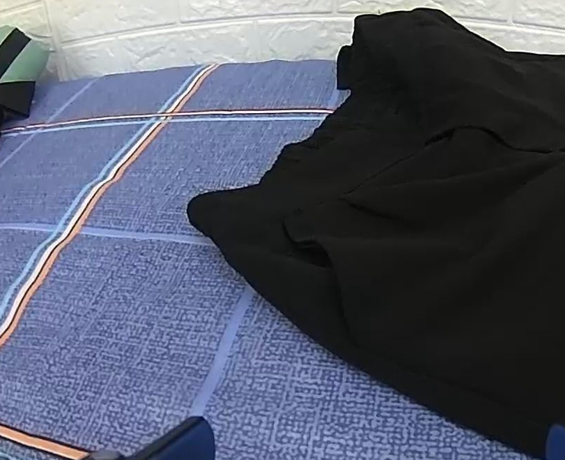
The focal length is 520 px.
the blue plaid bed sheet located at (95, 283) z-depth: 32.9 centimeters
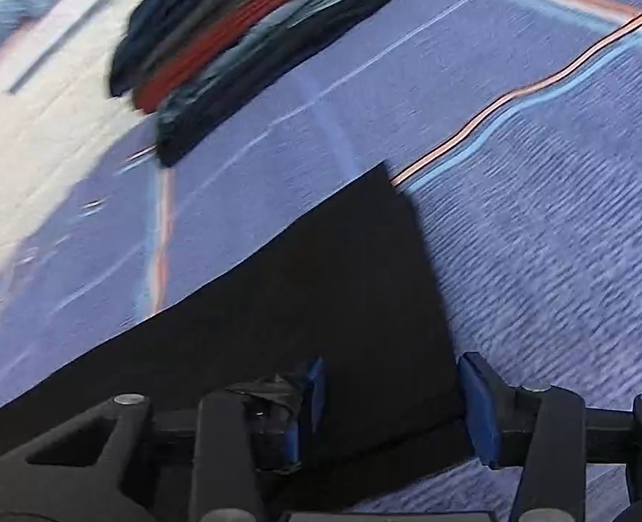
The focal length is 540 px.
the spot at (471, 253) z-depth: 18.4 centimeters
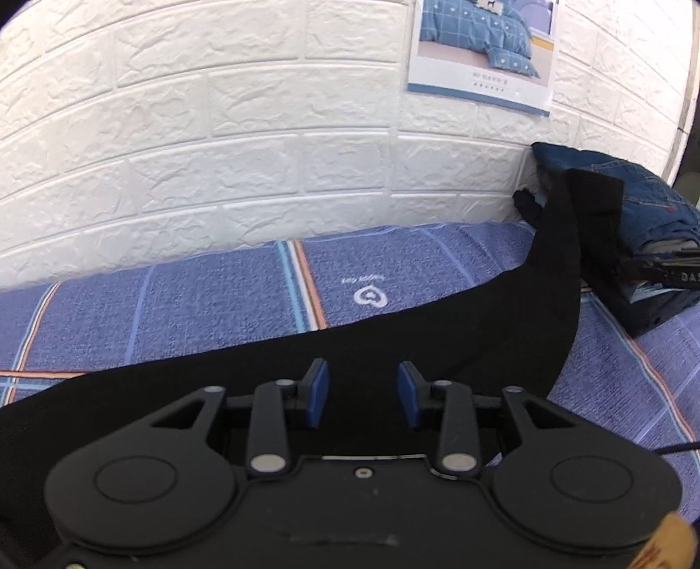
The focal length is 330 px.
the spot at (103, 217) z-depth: 30.7 centimeters
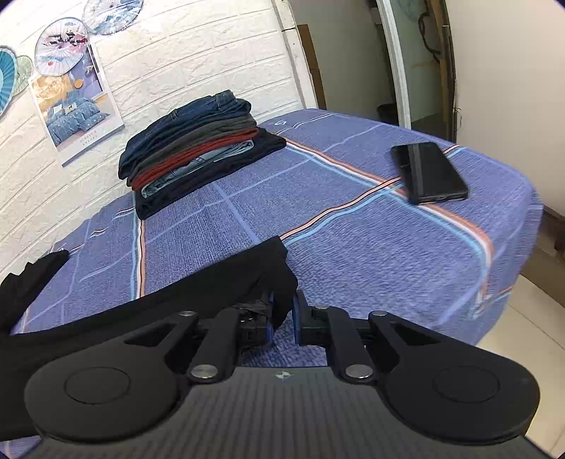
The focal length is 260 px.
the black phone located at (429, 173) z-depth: 26.8 centimeters
